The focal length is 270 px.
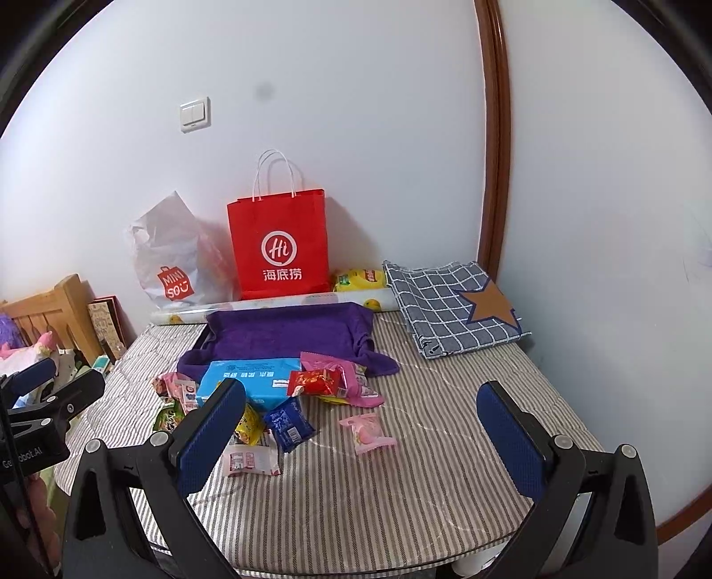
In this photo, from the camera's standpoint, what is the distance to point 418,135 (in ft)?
1.95

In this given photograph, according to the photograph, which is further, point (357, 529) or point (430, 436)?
point (430, 436)

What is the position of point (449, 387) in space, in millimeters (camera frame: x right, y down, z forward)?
(141, 136, 417)

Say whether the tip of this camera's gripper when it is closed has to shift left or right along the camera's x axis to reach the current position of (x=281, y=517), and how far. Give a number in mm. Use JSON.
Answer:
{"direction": "left", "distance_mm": 90}

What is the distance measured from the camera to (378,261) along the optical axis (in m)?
0.76

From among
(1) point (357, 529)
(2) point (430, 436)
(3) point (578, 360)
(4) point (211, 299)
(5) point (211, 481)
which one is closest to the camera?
(1) point (357, 529)

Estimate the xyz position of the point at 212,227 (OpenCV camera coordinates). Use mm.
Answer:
(-404, -206, 647)

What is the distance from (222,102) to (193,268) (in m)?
0.43

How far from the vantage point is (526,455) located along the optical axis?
0.207 feet

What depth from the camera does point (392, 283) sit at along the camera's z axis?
0.61 metres

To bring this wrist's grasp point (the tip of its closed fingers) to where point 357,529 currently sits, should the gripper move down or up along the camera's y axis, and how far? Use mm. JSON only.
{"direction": "down", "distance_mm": 204}

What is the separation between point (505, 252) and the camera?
696mm

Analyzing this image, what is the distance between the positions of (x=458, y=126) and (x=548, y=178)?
0.911 ft

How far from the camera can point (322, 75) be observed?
1.602 ft

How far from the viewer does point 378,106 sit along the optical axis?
54.9 cm

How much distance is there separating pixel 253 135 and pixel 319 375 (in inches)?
23.05

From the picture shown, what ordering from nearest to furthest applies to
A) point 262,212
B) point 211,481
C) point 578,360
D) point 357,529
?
point 357,529 → point 211,481 → point 578,360 → point 262,212

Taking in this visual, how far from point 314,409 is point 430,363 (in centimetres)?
22.0

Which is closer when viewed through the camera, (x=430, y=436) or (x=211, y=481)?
(x=211, y=481)

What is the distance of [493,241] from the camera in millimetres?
716

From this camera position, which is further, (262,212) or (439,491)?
(262,212)

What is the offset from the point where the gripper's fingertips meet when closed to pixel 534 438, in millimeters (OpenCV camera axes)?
(51, 4, -65)

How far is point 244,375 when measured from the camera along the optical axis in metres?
0.36

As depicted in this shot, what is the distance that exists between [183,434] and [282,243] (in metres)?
0.57

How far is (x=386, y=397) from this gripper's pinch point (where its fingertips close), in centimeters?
29.7

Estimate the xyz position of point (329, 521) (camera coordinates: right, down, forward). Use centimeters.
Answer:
(-3.5, 23.6, 22.8)

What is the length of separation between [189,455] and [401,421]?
0.34 m
